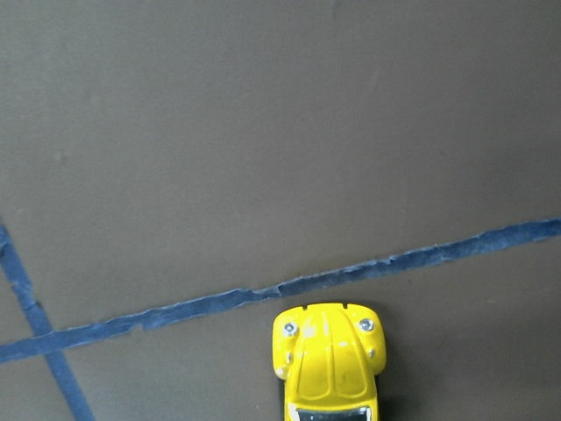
point (518, 177) distance to camera:
16.8cm
lens-to-point (472, 381) distance:
19.5cm
point (188, 13) distance from lens:
15.6cm
point (341, 296) depth estimate:
18.4cm
Distance (point (341, 296), point (557, 378)):
11.3cm
3D distance between point (472, 381) and point (139, 146):
18.7cm
point (139, 146) camera depth:
16.9cm
